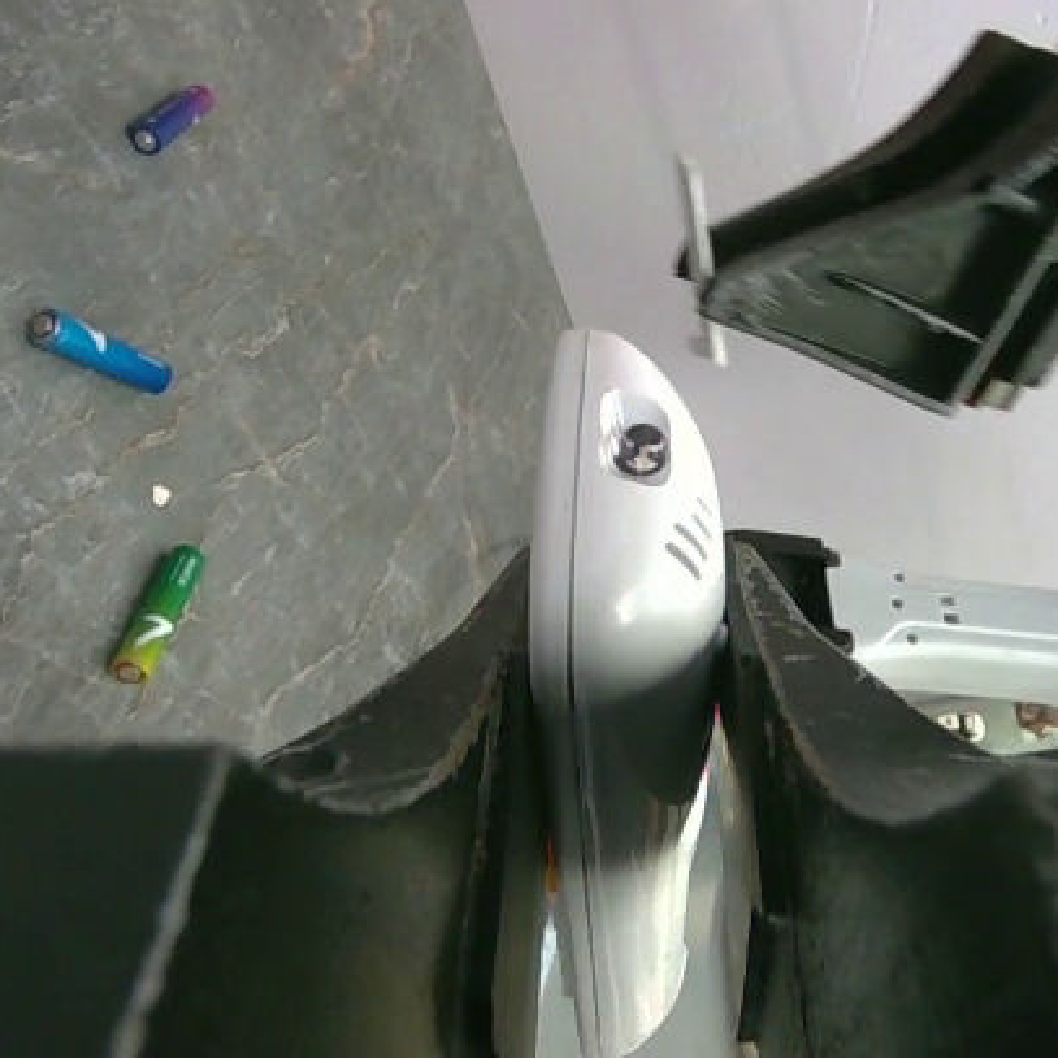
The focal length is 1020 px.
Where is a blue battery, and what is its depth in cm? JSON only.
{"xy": [55, 331], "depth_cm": 26.6}
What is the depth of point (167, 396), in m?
0.31
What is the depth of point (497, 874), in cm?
7.6
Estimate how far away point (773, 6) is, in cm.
69.3
